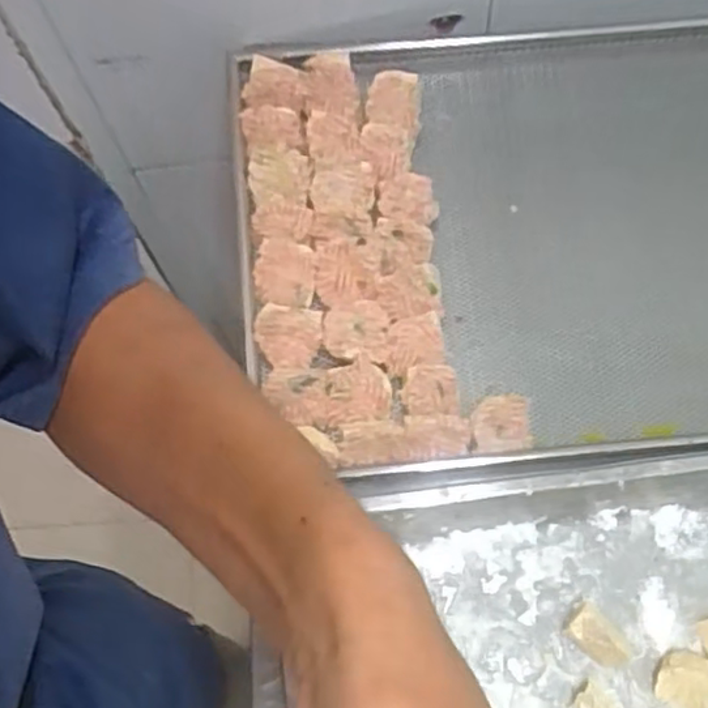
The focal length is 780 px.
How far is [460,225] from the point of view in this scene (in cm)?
74.5

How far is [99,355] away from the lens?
331mm

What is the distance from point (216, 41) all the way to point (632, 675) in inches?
28.61

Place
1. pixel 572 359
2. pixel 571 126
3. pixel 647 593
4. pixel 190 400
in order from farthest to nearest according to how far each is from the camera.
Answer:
pixel 571 126, pixel 572 359, pixel 647 593, pixel 190 400

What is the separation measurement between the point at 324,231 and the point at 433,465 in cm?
22.4

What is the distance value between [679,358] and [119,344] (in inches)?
20.37

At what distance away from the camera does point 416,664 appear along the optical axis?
0.626 feet

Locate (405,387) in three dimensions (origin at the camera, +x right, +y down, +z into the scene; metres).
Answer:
(0.045, 0.030, 0.646)

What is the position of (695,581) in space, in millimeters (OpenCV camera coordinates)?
(276, 182, 586)

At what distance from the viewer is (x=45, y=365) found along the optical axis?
1.097 ft

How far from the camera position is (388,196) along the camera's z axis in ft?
2.329

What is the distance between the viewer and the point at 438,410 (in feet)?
2.089

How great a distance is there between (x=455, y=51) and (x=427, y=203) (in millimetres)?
170

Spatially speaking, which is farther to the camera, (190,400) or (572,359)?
(572,359)

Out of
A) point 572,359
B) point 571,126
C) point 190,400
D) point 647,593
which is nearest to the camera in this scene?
point 190,400

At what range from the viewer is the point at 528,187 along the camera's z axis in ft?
2.450

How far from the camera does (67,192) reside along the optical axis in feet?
1.135

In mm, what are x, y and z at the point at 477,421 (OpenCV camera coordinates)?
(100, 55, 615)

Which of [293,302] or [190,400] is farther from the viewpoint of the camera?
[293,302]

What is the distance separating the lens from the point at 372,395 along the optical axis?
64.0 cm

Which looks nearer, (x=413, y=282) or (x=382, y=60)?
(x=413, y=282)

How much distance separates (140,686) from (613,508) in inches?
14.77

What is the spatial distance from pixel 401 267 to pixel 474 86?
229 mm
